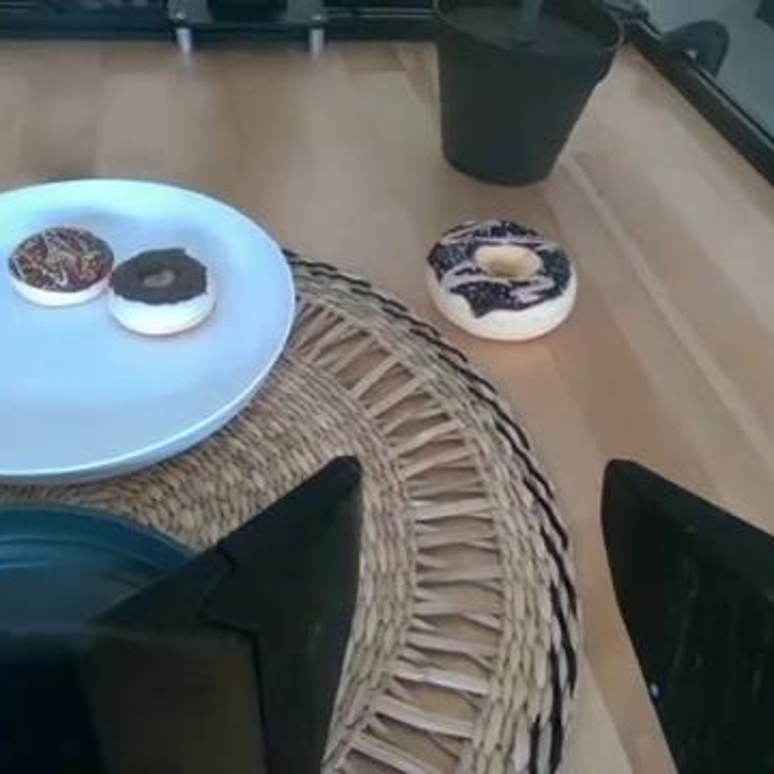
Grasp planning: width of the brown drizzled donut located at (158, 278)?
approx. 4.5 centimeters
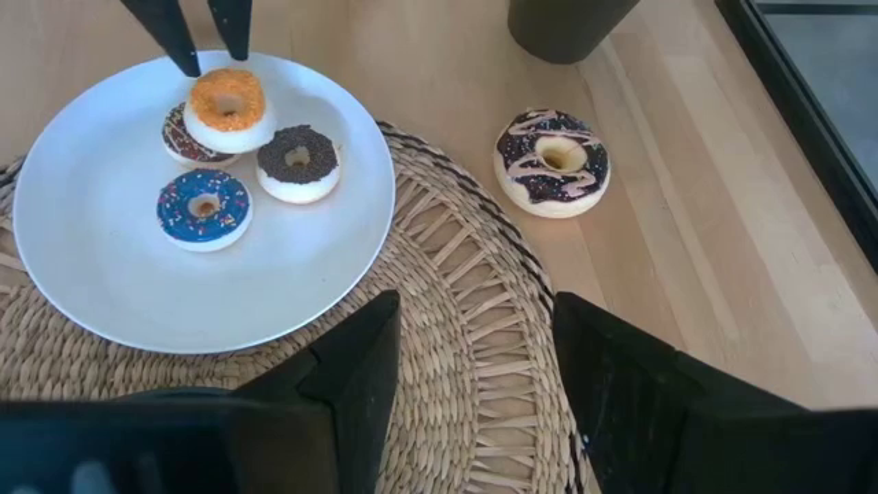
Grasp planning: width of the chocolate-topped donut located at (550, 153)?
approx. 7.9 centimeters
